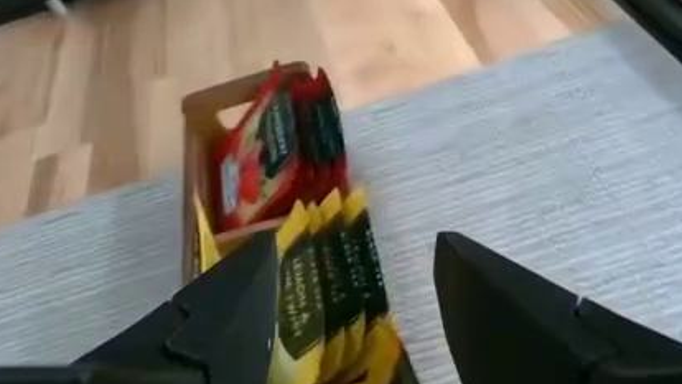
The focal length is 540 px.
From where the picture was taken, pixel x=186, y=114 is about 0.273 m away.
The picture puts pixel x=511, y=142 at a depth of 0.293 m.
Between pixel x=577, y=327 and pixel x=432, y=294, the greater distance from the camera belongs to pixel x=432, y=294.
The scene depth at pixel x=378, y=315 is 0.183 m.
Subtracting the depth of pixel x=340, y=224 from that of pixel x=639, y=188 gives 0.054 m.
The distance separating pixel x=639, y=188 and pixel x=378, y=315 is roughly 0.157 m.
